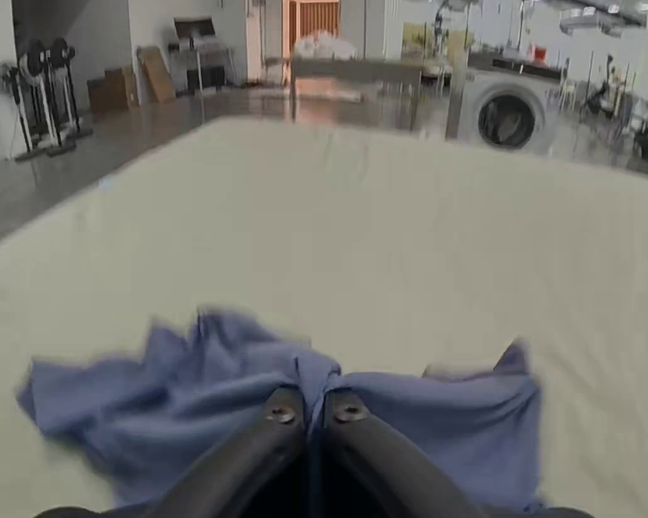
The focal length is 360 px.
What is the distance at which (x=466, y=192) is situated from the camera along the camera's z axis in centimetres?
64.7

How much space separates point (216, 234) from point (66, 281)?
217mm

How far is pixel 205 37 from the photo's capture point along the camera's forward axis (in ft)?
15.919

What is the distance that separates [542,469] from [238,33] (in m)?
6.877

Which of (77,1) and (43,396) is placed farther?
(77,1)

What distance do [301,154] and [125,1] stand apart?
515.4 cm

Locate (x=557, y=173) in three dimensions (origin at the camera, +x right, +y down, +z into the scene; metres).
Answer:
(0.614, -0.214, 0.791)

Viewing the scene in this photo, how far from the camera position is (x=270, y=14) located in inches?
226.09

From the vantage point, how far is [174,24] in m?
4.631

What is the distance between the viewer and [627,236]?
0.529 m

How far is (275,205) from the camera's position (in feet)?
1.862

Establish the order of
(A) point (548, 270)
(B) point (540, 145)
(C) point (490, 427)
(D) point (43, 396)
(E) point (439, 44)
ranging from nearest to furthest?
(C) point (490, 427)
(D) point (43, 396)
(A) point (548, 270)
(B) point (540, 145)
(E) point (439, 44)

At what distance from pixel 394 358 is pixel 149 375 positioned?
0.705ft

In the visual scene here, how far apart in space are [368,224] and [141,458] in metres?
0.424

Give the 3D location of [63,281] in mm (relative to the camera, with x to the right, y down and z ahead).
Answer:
(-323, 34, 368)

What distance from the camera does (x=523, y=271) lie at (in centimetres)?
44.0

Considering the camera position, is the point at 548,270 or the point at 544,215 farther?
the point at 544,215

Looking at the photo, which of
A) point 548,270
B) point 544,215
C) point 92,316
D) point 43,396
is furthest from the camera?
point 544,215

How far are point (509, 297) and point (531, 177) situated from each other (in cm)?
50.2

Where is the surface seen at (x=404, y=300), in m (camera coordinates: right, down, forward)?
(0.089, 0.047, 0.390)

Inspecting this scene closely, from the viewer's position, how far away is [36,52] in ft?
6.963

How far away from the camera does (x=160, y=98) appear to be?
4.619 metres

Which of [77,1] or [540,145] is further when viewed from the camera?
[77,1]
